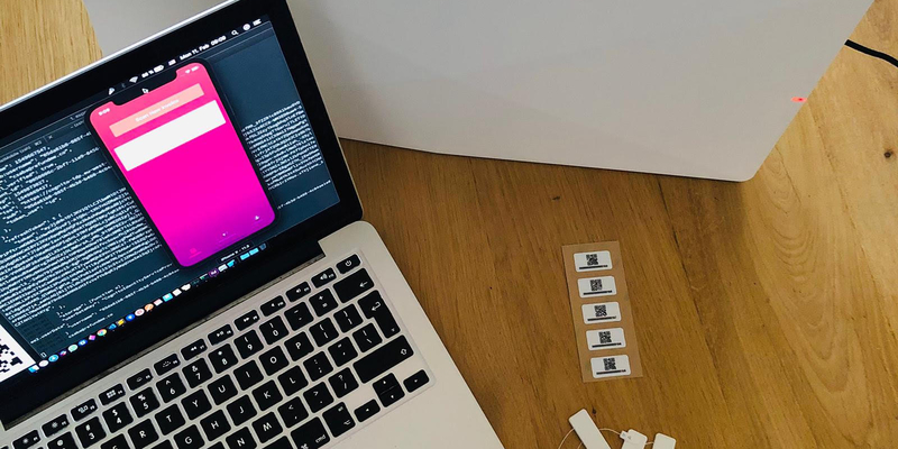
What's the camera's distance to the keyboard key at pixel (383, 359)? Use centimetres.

Looks like 72.7 centimetres.

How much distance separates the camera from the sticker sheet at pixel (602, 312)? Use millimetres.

That's 765 millimetres.

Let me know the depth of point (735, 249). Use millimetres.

790 millimetres or so.

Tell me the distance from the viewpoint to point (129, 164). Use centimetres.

Depth: 65.0 centimetres.

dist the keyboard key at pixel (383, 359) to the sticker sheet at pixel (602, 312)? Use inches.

I'd say 6.3 inches.

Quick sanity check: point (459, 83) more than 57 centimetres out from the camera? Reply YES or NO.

YES

